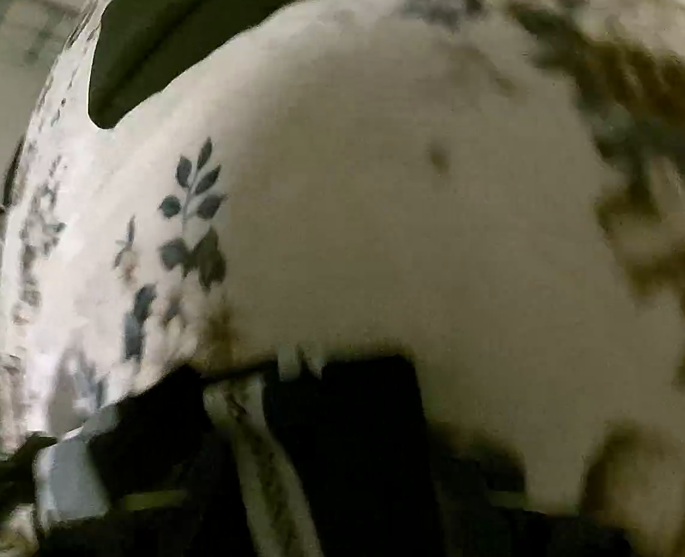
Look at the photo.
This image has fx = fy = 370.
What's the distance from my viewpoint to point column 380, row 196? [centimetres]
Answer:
14.0 centimetres
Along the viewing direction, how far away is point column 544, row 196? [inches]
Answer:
4.4 inches
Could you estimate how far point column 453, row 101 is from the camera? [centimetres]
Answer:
13.2 centimetres
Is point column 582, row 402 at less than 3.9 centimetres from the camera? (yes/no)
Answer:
no
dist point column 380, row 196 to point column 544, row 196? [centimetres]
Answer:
6.1 centimetres
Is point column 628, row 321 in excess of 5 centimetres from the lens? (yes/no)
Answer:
yes
